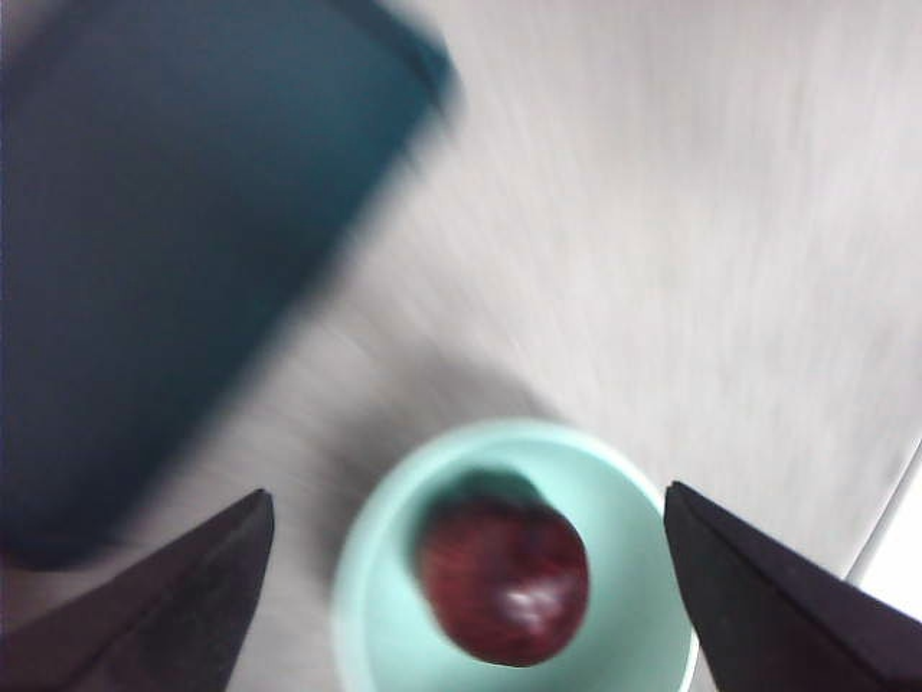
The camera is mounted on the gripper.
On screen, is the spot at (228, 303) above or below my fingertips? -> above
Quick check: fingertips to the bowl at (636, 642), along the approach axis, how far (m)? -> 0.085
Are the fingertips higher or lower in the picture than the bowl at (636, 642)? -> higher
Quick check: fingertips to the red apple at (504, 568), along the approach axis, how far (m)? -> 0.070
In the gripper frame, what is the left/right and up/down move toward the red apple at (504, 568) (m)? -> 0.010 to the right / 0.072 down
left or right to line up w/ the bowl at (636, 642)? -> right
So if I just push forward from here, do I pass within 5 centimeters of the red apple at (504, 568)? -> no
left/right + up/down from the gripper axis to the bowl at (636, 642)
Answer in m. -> 0.060 to the right / 0.117 down
